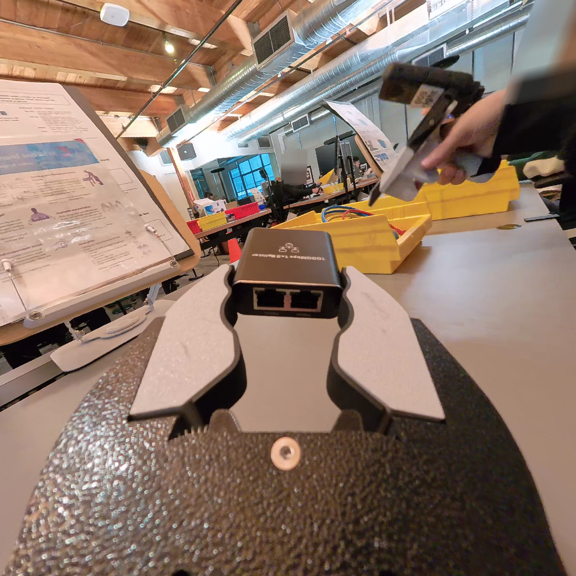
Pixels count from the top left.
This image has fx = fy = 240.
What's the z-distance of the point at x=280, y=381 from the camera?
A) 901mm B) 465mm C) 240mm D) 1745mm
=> C
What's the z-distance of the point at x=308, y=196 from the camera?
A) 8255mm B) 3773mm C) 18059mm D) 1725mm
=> B
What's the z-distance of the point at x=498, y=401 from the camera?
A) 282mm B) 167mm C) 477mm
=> B
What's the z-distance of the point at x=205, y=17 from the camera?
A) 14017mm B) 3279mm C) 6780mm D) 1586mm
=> B
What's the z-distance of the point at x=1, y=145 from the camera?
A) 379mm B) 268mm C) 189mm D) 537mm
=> A
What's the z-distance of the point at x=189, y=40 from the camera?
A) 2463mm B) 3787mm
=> B
